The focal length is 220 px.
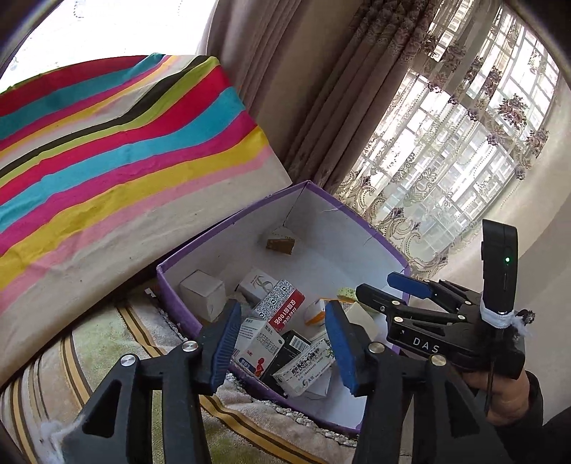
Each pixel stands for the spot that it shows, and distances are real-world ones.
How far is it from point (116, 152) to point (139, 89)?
0.240 meters

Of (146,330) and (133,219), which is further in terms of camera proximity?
(133,219)

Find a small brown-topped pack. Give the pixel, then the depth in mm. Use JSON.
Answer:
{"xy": [280, 243], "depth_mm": 396}

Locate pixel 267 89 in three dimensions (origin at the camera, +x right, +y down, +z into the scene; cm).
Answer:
(-4.7, -52.9, 59.9)

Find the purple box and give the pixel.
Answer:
[171,286]

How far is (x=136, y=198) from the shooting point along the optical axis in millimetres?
213

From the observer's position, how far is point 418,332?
118mm

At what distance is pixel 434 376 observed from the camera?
5.2 centimetres

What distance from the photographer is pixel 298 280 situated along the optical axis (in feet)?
1.237

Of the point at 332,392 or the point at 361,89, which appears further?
the point at 361,89

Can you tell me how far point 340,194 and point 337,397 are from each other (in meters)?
1.074

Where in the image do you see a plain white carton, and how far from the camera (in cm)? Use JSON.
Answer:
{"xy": [203, 294], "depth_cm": 21.7}

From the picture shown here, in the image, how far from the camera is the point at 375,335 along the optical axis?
0.791ft

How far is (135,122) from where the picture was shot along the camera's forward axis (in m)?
0.324

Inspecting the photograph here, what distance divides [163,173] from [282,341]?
26.8cm

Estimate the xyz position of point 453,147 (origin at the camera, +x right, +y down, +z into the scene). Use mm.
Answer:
(763, -439, 679)

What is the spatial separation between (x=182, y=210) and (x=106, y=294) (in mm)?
128

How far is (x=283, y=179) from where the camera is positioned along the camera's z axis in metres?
0.360

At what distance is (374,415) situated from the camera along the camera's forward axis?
0.043 m

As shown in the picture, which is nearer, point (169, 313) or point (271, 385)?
point (169, 313)
